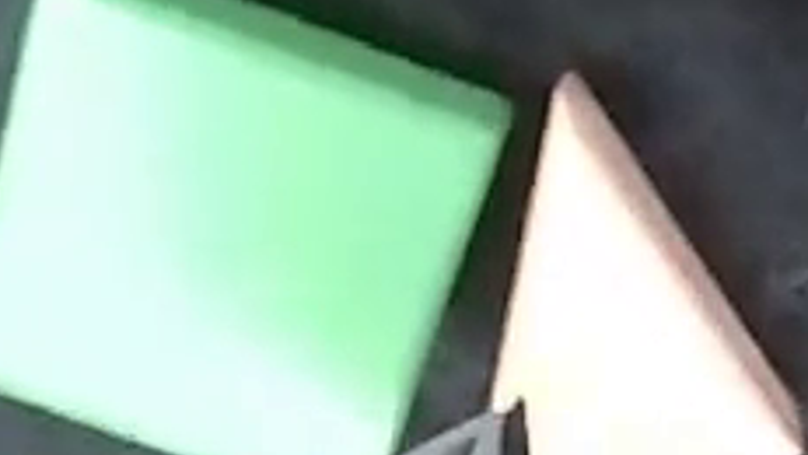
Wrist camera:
Pulling a string tight with the pale triangle as the anchor and the green block at pixel [232, 197] as the far end, which way does it stretch in the image, left or right?
=> left
A tray lid slides in from the camera's right side. Which is hidden first: the pale triangle or the green block at pixel [232, 197]?
=> the pale triangle
If pixels are streamed from the bottom row upward, does the pale triangle arrive after the green block at pixel [232, 197]?
=> no
In a top-to-bottom list of what's in the photo, would the pale triangle be placed after the green block at pixel [232, 197]?
=> yes
